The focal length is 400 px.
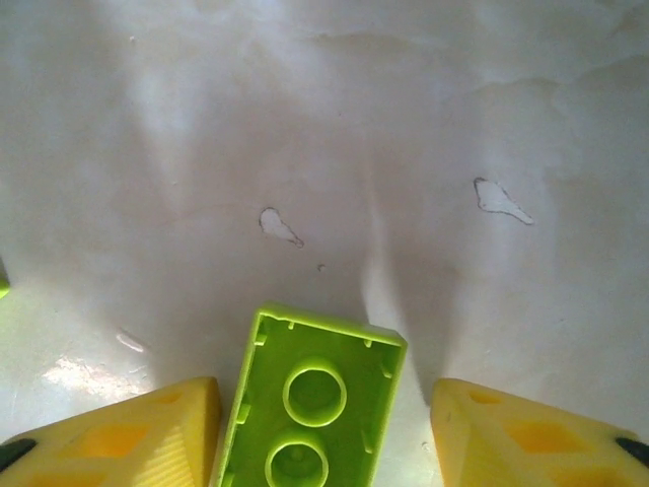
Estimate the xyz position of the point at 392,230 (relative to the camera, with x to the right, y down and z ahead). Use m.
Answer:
(0.016, -0.004, 0.094)

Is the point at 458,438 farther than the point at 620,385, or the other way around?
the point at 620,385

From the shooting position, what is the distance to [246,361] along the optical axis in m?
0.080

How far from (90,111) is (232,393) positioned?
0.074 m

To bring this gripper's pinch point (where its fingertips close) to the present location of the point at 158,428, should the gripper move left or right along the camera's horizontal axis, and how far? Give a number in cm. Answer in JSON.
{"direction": "left", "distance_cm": 2.9}

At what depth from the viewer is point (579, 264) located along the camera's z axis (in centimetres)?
9.5

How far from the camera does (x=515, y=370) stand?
0.312 feet

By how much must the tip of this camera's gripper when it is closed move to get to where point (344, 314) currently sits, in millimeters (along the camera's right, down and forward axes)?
(4, -20, 1)

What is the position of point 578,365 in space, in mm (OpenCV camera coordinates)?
(61, 28, 95)

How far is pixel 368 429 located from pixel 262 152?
0.066m

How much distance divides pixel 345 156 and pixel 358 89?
1.6 cm

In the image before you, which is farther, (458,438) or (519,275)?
(519,275)

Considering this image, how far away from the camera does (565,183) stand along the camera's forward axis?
94 mm

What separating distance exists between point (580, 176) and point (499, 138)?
2.2cm

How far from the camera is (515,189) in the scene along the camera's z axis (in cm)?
9.4

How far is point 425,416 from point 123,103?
0.102 metres

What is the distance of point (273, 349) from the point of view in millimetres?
84

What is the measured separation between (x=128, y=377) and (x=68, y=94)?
0.222ft

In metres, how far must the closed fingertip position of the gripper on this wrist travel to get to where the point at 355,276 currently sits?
0.029

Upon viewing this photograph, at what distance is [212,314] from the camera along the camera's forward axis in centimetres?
9.4

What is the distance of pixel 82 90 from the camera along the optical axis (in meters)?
0.092

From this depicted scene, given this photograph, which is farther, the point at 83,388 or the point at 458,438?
the point at 83,388

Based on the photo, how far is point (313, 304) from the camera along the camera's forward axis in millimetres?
94

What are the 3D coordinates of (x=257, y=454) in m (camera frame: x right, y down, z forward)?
(-0.015, 0.045, 0.087)
